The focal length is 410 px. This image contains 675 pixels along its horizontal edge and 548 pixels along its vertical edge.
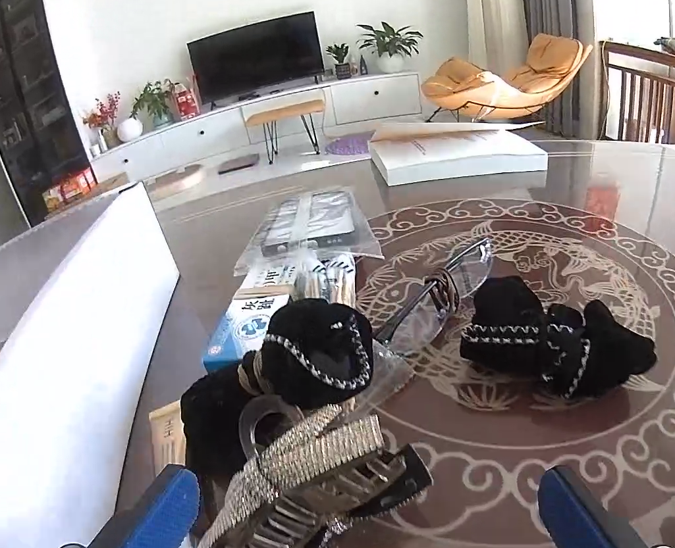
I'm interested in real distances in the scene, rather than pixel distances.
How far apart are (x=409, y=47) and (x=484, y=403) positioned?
2940 millimetres

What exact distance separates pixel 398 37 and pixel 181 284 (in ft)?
9.123

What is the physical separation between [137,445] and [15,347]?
0.346 ft

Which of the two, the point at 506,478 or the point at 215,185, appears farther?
the point at 215,185

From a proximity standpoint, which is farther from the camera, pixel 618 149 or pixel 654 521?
pixel 618 149

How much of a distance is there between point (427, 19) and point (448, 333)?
2.995 meters

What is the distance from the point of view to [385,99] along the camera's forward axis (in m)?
2.651

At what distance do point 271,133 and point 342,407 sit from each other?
2699mm

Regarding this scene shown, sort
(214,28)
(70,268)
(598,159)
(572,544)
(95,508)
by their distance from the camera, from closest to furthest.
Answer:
(572,544), (95,508), (70,268), (598,159), (214,28)

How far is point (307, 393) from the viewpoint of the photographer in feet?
0.507

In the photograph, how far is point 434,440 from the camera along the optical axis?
7.18 inches

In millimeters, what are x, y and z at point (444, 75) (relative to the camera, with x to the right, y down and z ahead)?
(610, -1231, 2196)

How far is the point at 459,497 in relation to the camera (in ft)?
0.505

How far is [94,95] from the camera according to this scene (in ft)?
8.173

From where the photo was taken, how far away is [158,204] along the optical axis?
2.383 meters

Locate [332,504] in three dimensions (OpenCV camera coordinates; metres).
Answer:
(-0.003, 0.085, 0.133)

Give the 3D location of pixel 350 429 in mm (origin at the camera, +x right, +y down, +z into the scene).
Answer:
(4, 52, 130)

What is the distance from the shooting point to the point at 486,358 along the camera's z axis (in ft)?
0.644

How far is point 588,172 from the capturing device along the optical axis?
45.1 centimetres

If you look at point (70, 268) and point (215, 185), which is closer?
point (70, 268)

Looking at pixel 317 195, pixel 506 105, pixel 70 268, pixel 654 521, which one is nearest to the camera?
pixel 654 521

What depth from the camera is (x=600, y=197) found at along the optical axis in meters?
0.387

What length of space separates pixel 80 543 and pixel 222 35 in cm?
299.9
